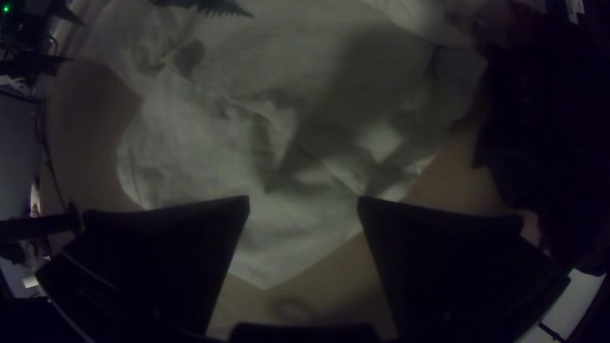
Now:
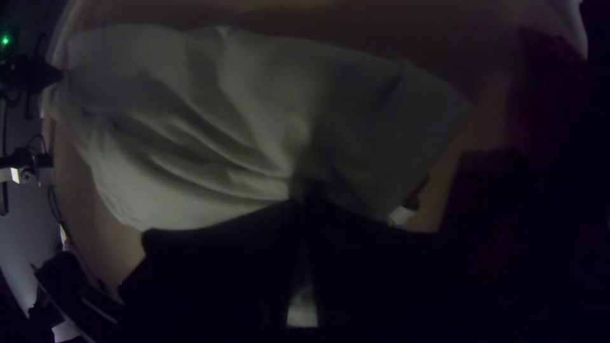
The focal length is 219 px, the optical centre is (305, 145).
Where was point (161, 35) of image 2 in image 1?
out of view
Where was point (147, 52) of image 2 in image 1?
out of view
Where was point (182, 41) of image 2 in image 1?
out of view
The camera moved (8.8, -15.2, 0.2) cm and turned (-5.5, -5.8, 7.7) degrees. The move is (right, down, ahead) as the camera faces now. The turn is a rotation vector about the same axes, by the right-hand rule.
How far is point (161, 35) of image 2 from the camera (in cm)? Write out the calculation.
Same point in image 1: out of view, so can't triangulate
Depth: about 12.7 cm
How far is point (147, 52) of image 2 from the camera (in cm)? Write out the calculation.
Same point in image 1: out of view, so can't triangulate
Depth: about 12.8 cm
